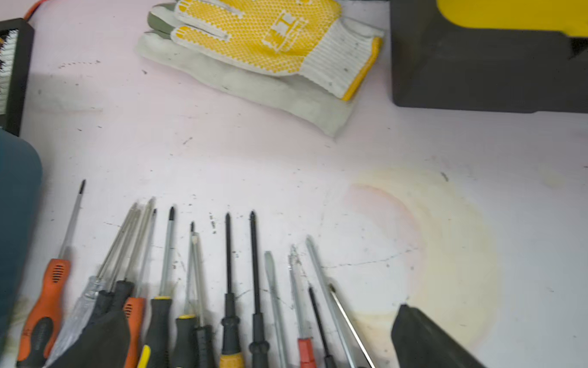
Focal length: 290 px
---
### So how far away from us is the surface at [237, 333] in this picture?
Approx. 24.6 cm

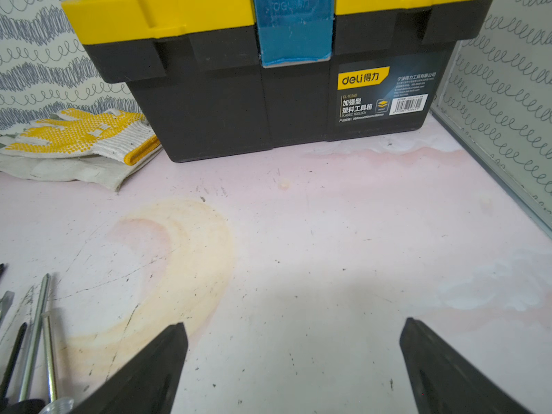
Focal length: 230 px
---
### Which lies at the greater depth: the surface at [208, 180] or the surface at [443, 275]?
The surface at [208, 180]

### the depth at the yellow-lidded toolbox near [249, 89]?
Approx. 23.6 cm

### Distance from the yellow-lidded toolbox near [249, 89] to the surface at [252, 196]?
Approx. 10.2 cm

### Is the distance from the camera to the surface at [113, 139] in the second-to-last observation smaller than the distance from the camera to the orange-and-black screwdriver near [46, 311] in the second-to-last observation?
No

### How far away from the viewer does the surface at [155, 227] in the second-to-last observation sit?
Approx. 27.2 cm

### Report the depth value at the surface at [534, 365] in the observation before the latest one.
Approx. 26.2 cm

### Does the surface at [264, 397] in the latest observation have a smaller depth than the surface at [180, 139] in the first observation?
Yes

